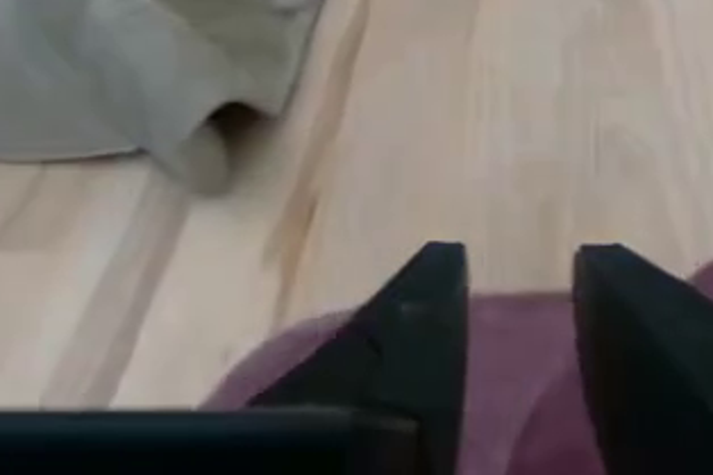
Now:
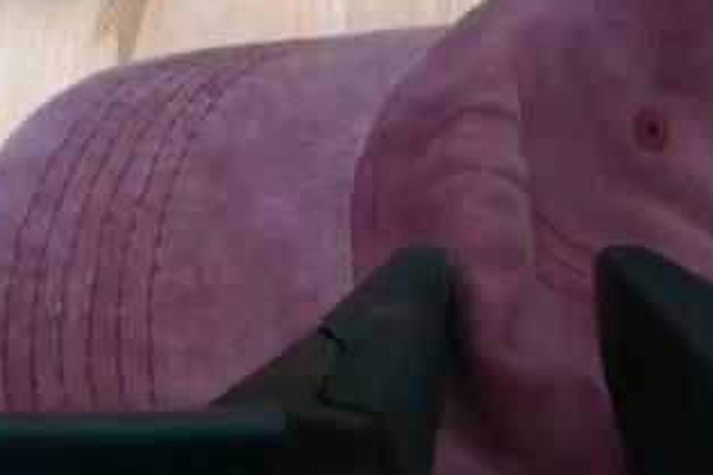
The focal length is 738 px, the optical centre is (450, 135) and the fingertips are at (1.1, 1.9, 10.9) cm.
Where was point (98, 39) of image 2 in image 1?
[265, 268]
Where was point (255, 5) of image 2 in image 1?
[403, 240]
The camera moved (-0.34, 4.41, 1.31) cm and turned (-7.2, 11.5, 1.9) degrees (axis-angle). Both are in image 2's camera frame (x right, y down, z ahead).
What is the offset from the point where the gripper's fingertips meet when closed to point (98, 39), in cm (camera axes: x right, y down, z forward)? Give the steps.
Same point in image 1: (265, 268)
Lens distortion: small
With the camera's turn undone = (265, 268) rotated by (7.2, -11.5, -1.9) degrees = (105, 189)
Shift in y = 189 - 39 = 150 px
Pixels from centre = 189 - 135 = 54 px
Depth = (focal length · move down - pixels from centre · move ahead) / shift = (738 · 4.41 - 54 · 1.31) / 150 = (3254.58 - 70.74) / 150 = 3183.84 / 150 = 21.2 cm
Right of the camera = (x - centre x) · depth / focal length = (98 - 450) · 21.2 / 738 = -10.1 cm
Down from the camera = (y - centre y) · depth / focal length = (39 - 135) · 21.2 / 738 = -2.8 cm
Offset = (right, down, depth) - fingertips = (-10.1, -2.8, 21.2) - (1.1, 1.9, 10.9) = (-11.2, -4.7, 10.3) cm
Between the fingers? no
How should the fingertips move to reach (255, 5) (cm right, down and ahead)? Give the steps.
Same point in image 1: (403, 240)
Lens distortion: small
With the camera's turn undone = (403, 240) rotated by (7.2, -11.5, -1.9) degrees = (253, 152)
Shift in y = 152 - 5 = 147 px
Pixels from centre = 152 - 135 = 17 px
Depth = (focal length · move down - pixels from centre · move ahead) / shift = (738 · 4.41 - 17 · 1.31) / 147 = (3254.58 - 22.27) / 147 = 3232.31 / 147 = 22.0 cm
Right of the camera = (x - centre x) · depth / focal length = (255 - 450) · 22.0 / 738 = -5.8 cm
Down from the camera = (y - centre y) · depth / focal length = (5 - 135) · 22.0 / 738 = -3.9 cm
Offset = (right, down, depth) - fingertips = (-5.8, -3.9, 22.0) - (1.1, 1.9, 10.9) = (-6.9, -5.8, 11.1) cm
Between the fingers? no
